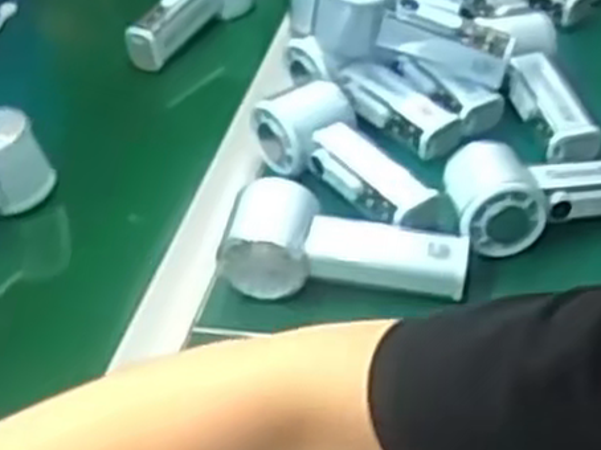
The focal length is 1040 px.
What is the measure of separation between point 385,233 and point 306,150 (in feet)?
0.39

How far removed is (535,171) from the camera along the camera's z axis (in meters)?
0.67

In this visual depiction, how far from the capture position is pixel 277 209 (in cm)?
67.5

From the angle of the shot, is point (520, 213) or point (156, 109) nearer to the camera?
point (520, 213)

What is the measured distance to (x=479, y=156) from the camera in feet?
2.20

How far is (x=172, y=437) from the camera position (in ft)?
1.33

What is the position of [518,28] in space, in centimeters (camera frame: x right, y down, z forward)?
(17.3, -15.6, 81.5)

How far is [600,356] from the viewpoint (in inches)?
12.59

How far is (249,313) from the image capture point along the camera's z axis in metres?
0.67

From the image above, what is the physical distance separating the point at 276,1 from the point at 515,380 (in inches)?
28.65

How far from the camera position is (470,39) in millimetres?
777

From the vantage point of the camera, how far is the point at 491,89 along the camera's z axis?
2.582 feet

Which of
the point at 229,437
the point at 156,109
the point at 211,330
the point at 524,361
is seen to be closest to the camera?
the point at 524,361

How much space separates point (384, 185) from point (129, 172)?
704 millimetres

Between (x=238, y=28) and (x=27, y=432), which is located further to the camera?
(x=238, y=28)

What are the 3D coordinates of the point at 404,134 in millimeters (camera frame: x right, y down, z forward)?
(79, -69, 785)

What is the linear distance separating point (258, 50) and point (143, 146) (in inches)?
13.86

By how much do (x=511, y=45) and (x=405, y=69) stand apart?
8.5 centimetres

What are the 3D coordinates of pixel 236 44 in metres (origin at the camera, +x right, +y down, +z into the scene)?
(-0.061, -0.173, 1.005)

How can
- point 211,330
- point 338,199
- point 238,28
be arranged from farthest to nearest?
1. point 238,28
2. point 338,199
3. point 211,330

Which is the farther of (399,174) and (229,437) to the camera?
(399,174)

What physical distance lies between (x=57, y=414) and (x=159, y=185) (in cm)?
96.5

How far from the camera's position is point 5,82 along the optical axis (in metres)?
1.22
